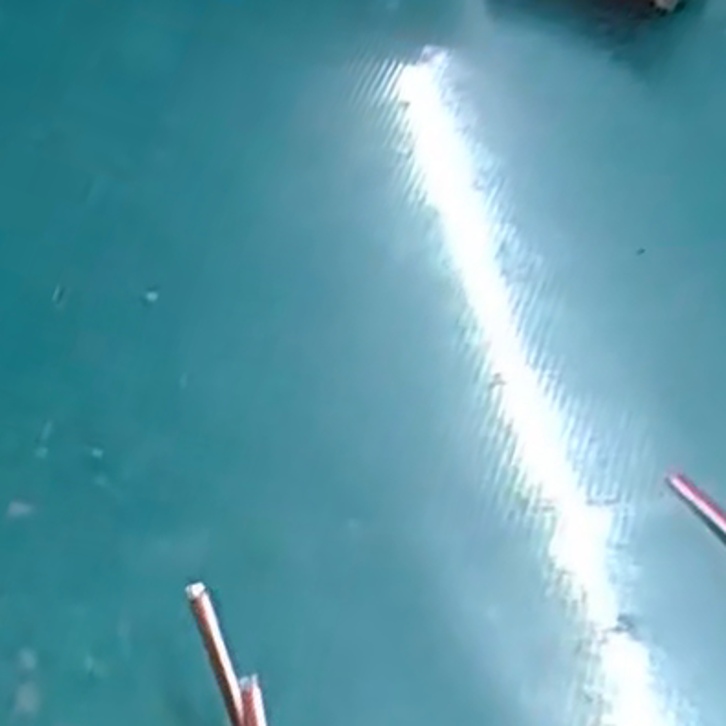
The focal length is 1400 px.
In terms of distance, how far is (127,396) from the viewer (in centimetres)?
25.9

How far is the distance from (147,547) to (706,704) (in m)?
0.095

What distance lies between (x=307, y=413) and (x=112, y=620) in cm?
5.2

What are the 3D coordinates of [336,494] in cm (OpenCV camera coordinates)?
(-0.5, 2.3, 24.5)

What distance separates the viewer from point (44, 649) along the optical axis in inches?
8.89

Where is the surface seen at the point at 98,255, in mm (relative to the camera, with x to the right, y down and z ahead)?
(-55, -22, 286)

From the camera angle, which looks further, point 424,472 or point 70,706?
point 424,472

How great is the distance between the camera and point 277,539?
0.788ft

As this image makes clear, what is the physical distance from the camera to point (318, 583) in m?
0.236

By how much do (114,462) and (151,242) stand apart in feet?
0.189

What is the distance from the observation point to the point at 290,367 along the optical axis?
0.262m

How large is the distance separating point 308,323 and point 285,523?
0.045 m

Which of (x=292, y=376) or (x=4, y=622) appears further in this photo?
(x=292, y=376)

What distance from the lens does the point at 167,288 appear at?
278mm

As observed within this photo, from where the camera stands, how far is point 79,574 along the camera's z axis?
0.771 ft

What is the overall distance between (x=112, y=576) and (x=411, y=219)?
10.1cm

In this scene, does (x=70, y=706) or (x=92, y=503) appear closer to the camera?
(x=70, y=706)

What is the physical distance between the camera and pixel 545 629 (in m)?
0.234

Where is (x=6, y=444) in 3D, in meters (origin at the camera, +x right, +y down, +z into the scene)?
(-0.065, 0.015, 0.252)

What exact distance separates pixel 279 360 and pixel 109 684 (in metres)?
0.070

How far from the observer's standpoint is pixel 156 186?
11.89 inches
